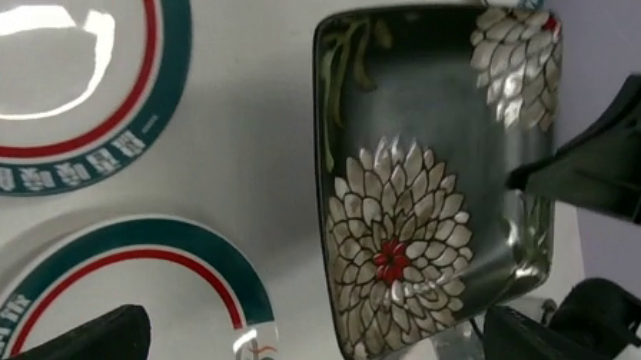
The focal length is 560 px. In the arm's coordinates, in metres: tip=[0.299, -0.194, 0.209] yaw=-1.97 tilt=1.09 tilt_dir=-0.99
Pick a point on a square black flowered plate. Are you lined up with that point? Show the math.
Square black flowered plate: pixel (412, 166)
Where the gripper would land if it went straight down: (40, 273)
Gap right in the picture: about 0.142 m
Gap up in the picture: about 0.055 m
Picture right, in the arm's axes = (cos(yaw), sin(yaw)) = (cos(-1.97), sin(-1.97)) = (-0.389, -0.921)
Picture up, in the arm's axes = (-sin(yaw), cos(yaw)) = (0.921, -0.389)
Move = gap right * picture right + gap up * picture up = 0.142 * (-0.389, -0.921) + 0.055 * (0.921, -0.389) = (-0.005, -0.152) m
Goal = tip + move = (0.299, -0.194) + (-0.005, -0.152) = (0.294, -0.346) m
Length of the move = sqrt((-0.005)^2 + (-0.152)^2) = 0.152 m
Lined up (within 0.02 m)? 0.152 >= 0.02, so no
